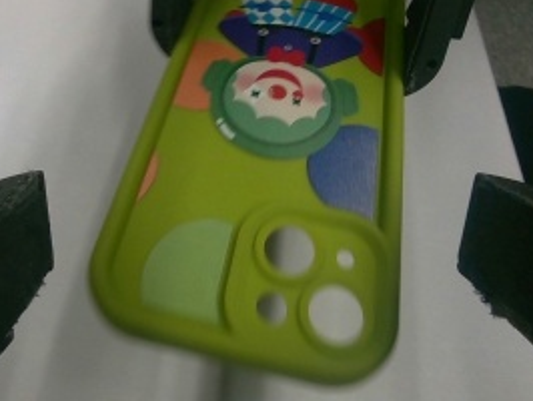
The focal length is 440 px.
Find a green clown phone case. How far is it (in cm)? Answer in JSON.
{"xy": [243, 269], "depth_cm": 10.5}
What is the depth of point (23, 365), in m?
0.166
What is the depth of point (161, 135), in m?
0.129
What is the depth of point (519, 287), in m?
0.076
